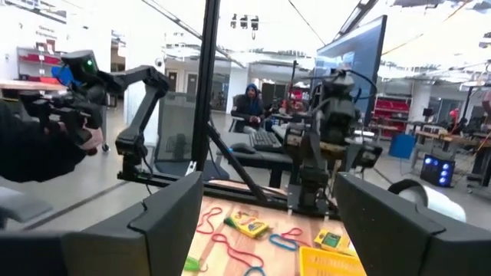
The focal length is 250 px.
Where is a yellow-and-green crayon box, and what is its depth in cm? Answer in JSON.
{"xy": [251, 226], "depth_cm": 63.1}
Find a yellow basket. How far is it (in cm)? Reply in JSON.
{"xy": [323, 263], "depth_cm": 48.0}
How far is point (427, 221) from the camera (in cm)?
6.3
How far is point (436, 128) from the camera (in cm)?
488.8
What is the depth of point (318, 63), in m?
1.564
